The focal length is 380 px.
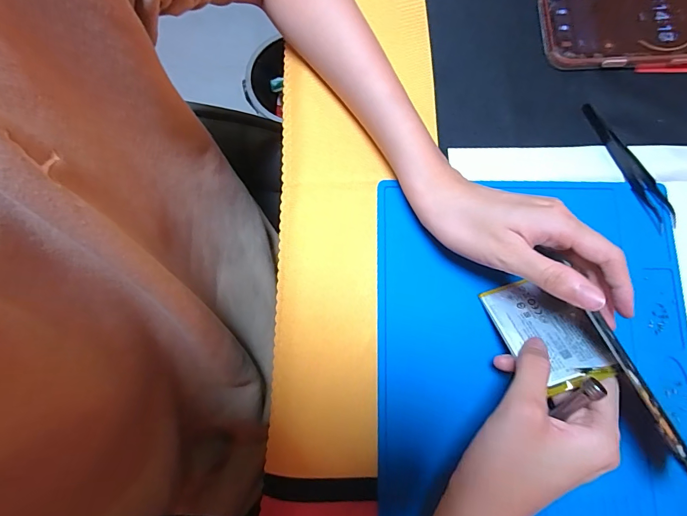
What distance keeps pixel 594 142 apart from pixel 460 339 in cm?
19.4

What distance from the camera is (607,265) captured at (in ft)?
0.704

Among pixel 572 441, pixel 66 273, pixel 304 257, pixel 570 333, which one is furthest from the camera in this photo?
pixel 304 257

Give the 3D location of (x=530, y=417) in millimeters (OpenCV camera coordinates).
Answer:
(97, 82, 190)

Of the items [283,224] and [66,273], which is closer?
[66,273]

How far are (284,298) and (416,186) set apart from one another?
5.05 inches

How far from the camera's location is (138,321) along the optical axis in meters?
0.275

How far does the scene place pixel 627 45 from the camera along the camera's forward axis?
11.89 inches

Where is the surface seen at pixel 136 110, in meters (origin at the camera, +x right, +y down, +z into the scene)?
(-0.136, -0.097, 0.257)

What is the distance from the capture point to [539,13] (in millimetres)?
321

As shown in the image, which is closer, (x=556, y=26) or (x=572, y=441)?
(x=572, y=441)

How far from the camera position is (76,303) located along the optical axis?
0.724 ft

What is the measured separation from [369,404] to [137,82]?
261 mm

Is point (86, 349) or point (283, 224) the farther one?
point (283, 224)

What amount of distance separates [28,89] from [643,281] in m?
0.397

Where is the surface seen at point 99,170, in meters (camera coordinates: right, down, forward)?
(-0.140, -0.050, 0.225)

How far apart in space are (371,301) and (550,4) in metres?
0.295

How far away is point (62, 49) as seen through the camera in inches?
8.02

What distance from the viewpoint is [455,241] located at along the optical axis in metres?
0.240

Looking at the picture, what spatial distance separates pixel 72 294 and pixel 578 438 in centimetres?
28.5

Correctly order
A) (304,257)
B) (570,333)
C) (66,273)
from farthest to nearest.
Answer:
(304,257)
(570,333)
(66,273)

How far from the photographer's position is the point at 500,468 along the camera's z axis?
0.186 metres

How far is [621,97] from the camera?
0.303 meters
